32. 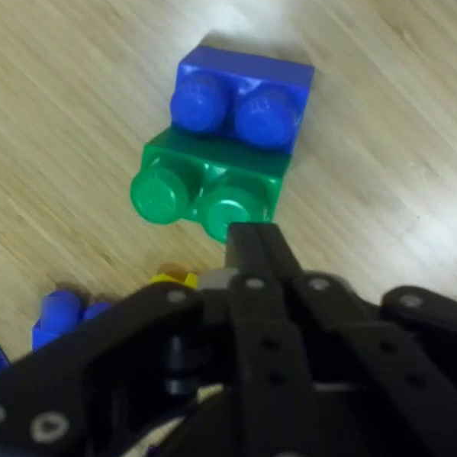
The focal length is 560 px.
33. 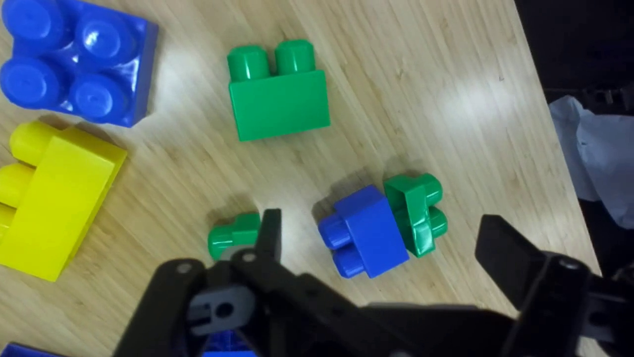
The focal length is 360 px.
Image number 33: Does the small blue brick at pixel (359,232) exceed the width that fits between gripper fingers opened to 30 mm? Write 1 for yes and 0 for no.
1
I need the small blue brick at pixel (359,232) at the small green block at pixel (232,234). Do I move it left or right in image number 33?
left
